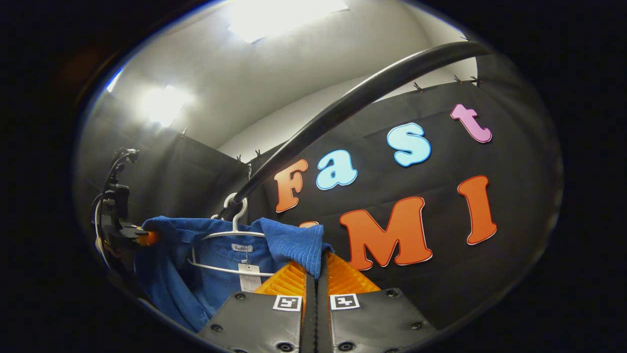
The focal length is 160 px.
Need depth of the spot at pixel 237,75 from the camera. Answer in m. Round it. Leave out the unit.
1.54
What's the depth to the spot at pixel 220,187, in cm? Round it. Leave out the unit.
104
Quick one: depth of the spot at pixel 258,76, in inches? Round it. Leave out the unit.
64
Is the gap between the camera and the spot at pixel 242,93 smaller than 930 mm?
No.
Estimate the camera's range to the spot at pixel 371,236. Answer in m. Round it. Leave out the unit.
0.60
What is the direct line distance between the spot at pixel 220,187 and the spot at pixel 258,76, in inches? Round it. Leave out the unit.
67
